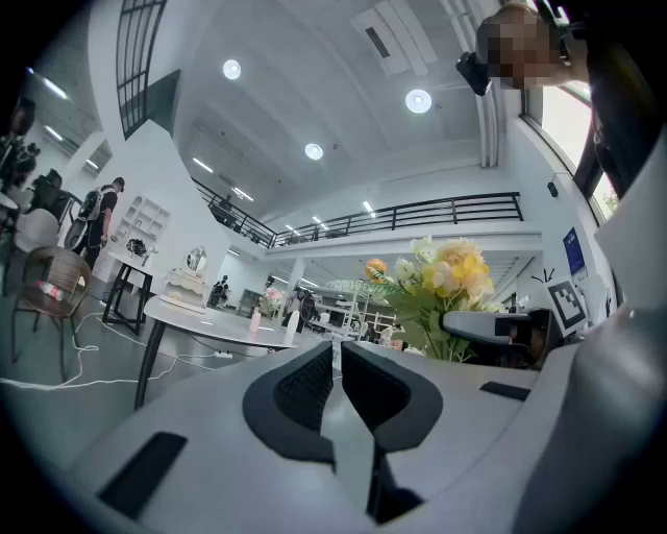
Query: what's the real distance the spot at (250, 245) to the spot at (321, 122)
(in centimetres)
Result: About 459.9 cm, straight-line.
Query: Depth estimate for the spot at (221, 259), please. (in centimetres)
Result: It's 338.4 cm away.
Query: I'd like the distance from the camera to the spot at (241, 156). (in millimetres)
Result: Around 4965 mm.
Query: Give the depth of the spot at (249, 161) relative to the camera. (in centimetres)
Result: Roughly 513.4 cm.
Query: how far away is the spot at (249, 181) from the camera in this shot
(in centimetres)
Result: It's 606.0 cm away.
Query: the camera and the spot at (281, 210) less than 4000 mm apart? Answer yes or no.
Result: No
